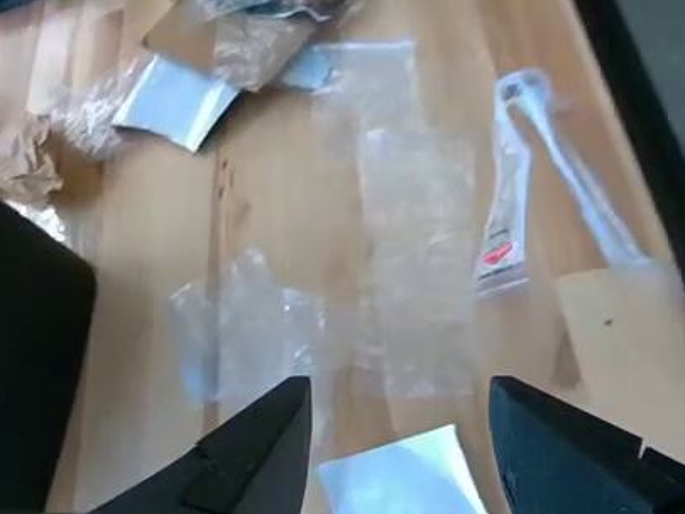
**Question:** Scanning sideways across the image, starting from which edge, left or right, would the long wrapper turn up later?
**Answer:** left

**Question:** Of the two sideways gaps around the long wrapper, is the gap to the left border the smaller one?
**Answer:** no

